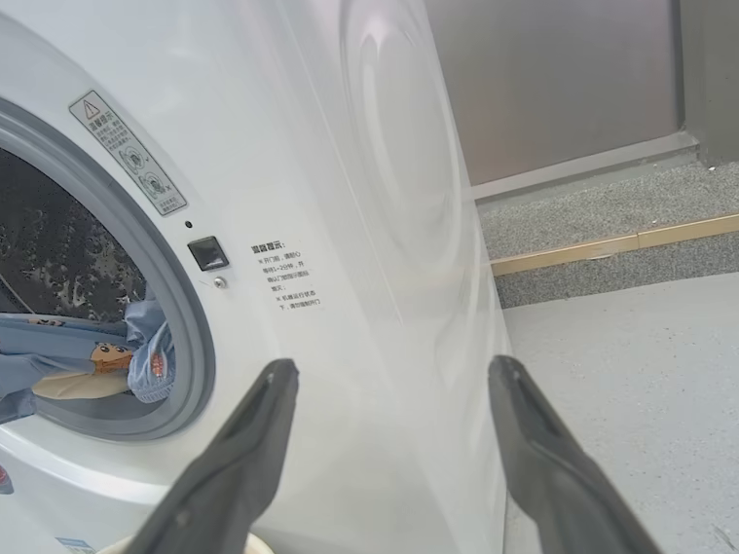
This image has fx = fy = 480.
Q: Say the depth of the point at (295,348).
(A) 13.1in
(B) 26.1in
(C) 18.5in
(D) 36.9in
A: (A)
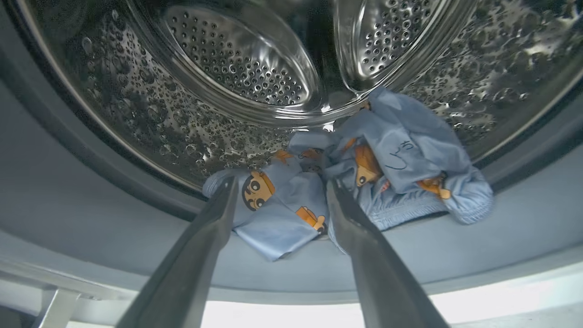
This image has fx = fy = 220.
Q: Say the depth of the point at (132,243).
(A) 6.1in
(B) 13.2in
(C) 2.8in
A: (A)
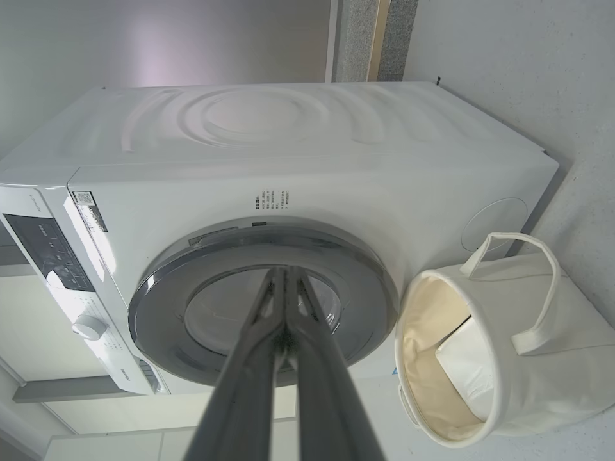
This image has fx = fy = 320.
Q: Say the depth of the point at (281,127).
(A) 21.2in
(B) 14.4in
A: (A)
